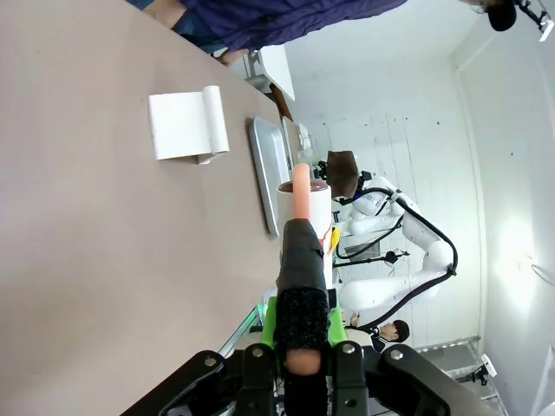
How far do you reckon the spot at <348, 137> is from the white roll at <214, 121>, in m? 3.944
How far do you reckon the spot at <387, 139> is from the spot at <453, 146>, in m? 0.925
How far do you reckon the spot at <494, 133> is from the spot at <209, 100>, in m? 3.640
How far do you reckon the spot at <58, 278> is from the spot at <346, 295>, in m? 0.972
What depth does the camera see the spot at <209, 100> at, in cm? 46.2
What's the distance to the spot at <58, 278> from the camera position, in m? 0.251
